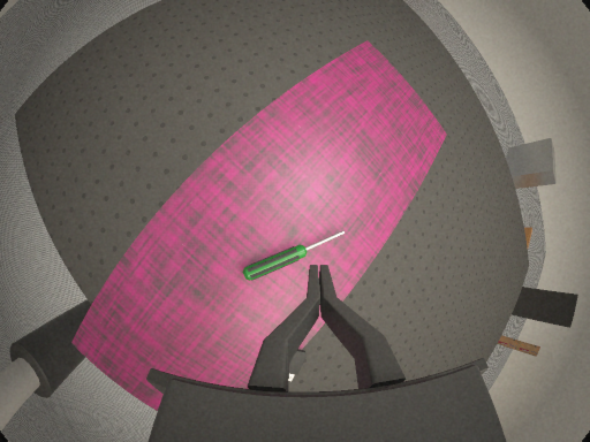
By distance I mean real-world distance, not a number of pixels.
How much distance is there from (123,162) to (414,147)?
36.2cm

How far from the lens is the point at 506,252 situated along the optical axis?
1.280 ft

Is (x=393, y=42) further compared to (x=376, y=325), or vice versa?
(x=393, y=42)

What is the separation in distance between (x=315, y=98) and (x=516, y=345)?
2.830 metres

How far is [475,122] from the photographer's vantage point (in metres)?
0.356

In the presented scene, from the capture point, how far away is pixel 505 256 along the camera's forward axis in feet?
1.271

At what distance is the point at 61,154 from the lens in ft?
0.482

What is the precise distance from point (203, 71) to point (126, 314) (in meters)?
0.273

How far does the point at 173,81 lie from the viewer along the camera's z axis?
189 millimetres

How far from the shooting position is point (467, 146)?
334 millimetres

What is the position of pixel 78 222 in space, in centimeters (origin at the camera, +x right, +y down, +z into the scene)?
(-22.4, 0.2, 15.7)

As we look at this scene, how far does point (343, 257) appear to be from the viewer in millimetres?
241

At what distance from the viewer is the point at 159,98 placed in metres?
0.185

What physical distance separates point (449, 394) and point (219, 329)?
0.209 meters

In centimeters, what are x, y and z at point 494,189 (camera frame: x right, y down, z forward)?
(45.8, -7.3, 36.9)

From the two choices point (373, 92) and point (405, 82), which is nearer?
point (373, 92)

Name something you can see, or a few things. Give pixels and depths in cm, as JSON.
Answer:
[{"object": "plug", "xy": [296, 363], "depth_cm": 21.3}, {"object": "screwdriver", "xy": [281, 259], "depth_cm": 20.6}]
